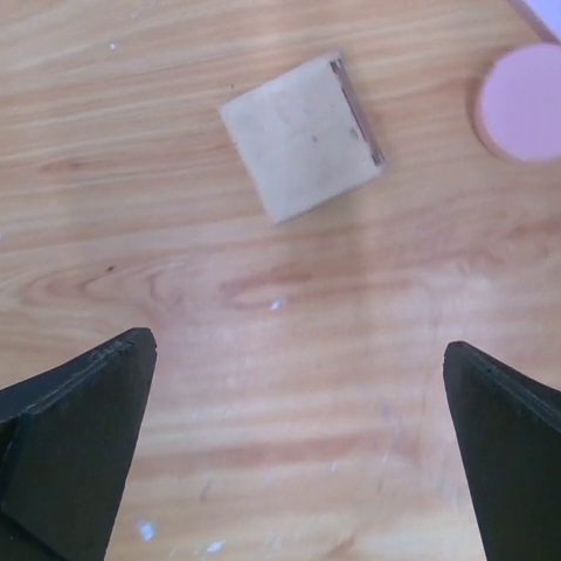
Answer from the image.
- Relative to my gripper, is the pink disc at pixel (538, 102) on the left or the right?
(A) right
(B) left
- A
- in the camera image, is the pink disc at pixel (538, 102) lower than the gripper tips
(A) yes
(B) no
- B
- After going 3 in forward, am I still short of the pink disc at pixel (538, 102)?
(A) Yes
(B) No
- A
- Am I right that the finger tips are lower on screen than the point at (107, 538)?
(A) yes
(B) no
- B
